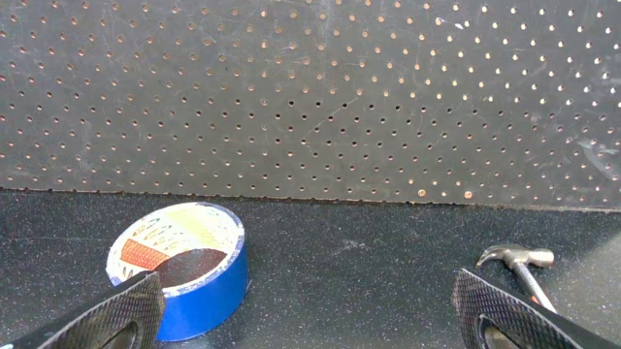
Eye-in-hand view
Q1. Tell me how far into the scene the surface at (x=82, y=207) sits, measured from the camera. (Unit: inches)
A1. 12.7 in

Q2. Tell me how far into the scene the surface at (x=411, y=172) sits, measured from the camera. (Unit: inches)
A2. 13.1 in

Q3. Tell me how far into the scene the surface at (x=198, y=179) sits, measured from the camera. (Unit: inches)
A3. 13.3 in

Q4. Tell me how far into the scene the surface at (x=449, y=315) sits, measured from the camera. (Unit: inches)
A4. 9.4 in

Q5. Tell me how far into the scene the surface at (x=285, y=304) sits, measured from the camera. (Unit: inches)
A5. 9.5 in

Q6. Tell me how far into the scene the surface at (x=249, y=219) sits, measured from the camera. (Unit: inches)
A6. 12.5 in

